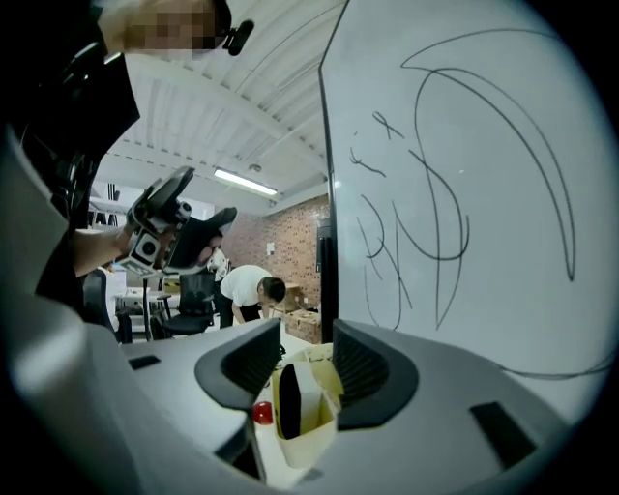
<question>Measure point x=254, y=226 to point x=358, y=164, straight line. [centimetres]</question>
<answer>Somewhere around 442 centimetres.</answer>
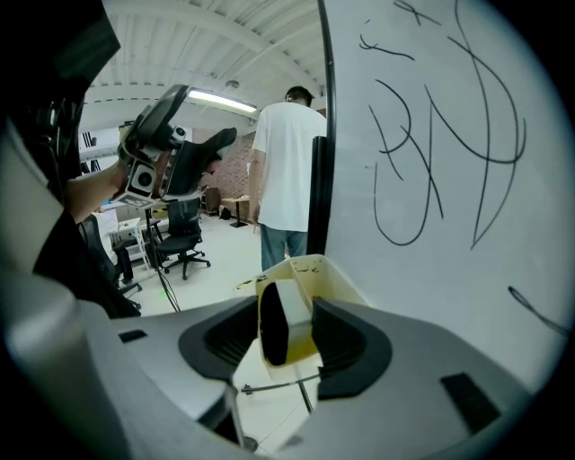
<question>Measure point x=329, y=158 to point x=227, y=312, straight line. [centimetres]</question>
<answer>Somewhere around 19 centimetres.</answer>
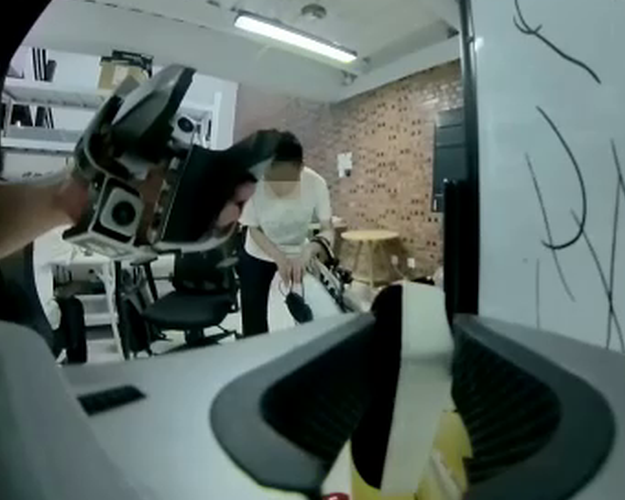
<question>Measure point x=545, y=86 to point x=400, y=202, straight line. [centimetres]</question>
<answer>Somewhere around 288 centimetres.</answer>
